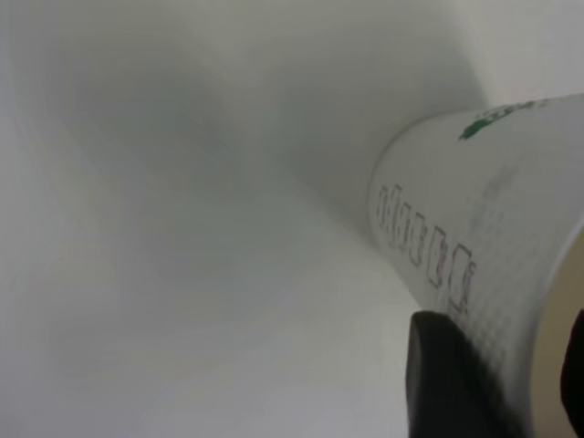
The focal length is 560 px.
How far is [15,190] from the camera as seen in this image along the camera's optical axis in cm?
19.0

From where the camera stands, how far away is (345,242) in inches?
8.63

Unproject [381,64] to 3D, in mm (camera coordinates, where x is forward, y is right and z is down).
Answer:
(209, 31, -60)

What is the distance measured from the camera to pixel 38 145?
190mm

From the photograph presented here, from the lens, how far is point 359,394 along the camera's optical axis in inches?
9.12

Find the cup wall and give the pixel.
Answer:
[474, 201]

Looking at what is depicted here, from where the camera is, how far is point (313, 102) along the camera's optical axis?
207 mm

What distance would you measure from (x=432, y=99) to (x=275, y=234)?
79mm

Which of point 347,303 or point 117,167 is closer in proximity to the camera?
point 117,167

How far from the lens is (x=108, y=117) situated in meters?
0.193

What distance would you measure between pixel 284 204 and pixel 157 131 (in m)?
0.053

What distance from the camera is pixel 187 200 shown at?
0.203 metres

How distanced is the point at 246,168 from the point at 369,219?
0.052 meters

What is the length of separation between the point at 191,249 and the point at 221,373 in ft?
0.167

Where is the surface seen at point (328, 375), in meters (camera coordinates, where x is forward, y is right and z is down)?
(0.227, 0.012, 0.061)

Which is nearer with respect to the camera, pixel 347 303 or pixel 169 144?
pixel 169 144

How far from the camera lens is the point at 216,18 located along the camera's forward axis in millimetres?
195
